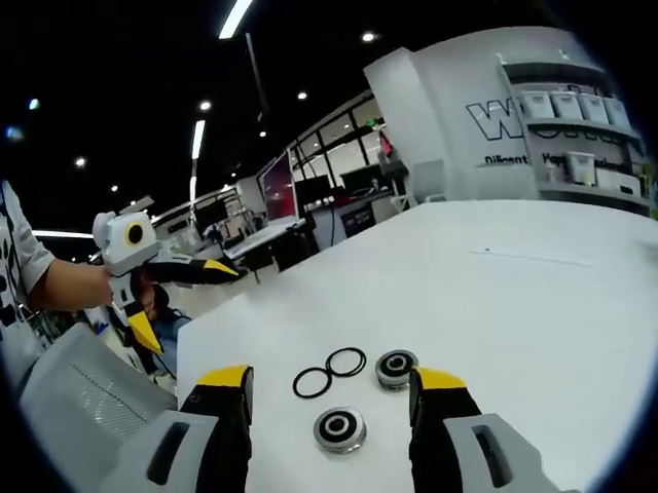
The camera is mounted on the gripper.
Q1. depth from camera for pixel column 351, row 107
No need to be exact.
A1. 306 centimeters

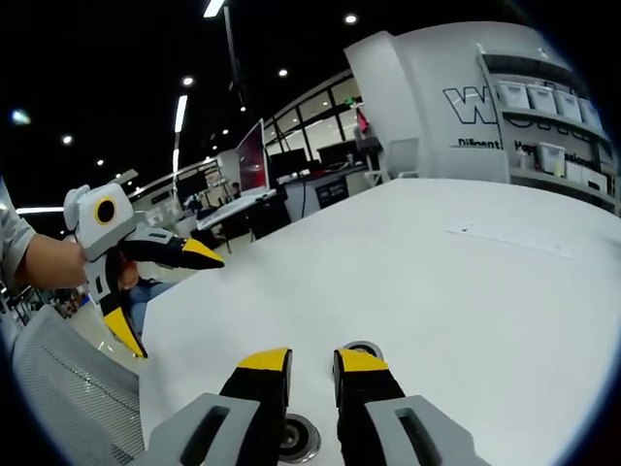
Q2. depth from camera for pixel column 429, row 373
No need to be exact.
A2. 13 centimeters

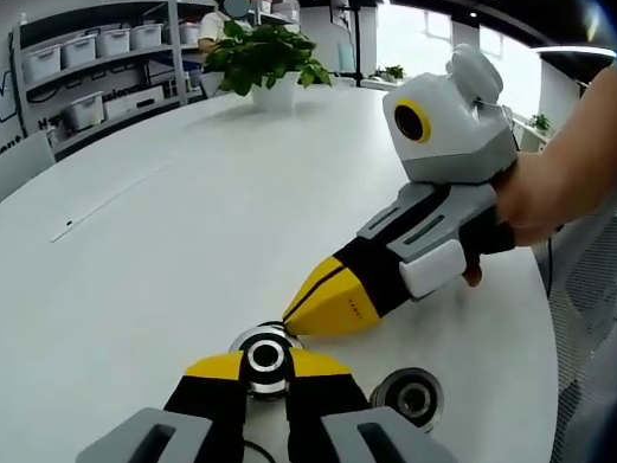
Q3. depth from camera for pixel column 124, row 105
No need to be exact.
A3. 163 centimeters

